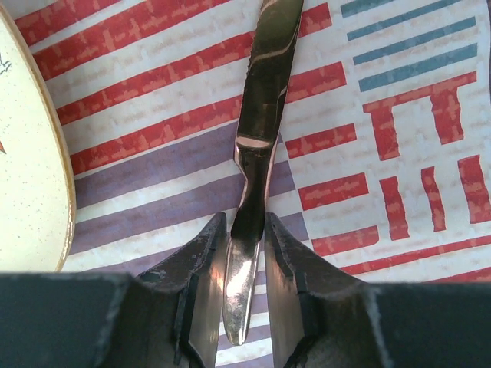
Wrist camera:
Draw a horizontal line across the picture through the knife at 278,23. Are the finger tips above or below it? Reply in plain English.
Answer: The finger tips appear below the knife at 278,23 in the picture.
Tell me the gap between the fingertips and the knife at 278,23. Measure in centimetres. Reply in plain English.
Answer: The gap from the gripper tips to the knife at 278,23 is around 8.9 cm.
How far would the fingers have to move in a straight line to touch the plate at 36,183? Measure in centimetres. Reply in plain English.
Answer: The plate at 36,183 is located 10.5 cm from the end effector's fingertips.
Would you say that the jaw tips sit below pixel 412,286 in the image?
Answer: No.
